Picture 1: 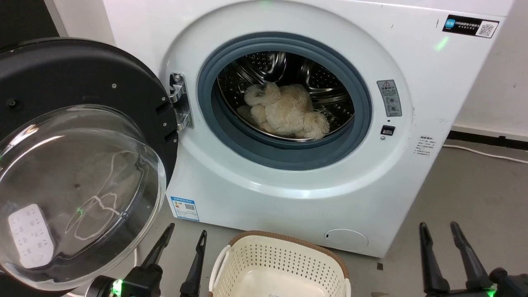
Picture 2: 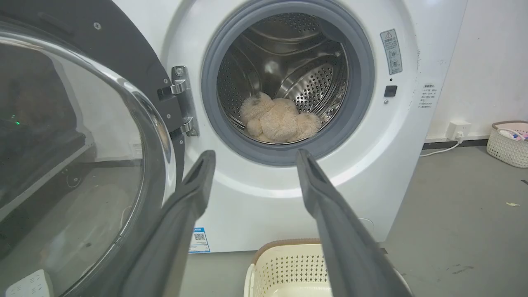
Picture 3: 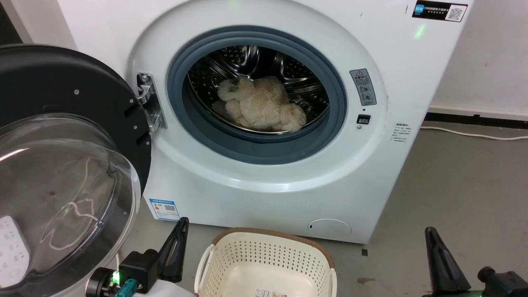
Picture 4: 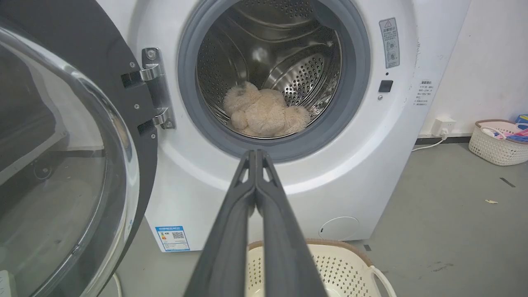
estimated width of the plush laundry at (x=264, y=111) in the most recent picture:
0.123 metres
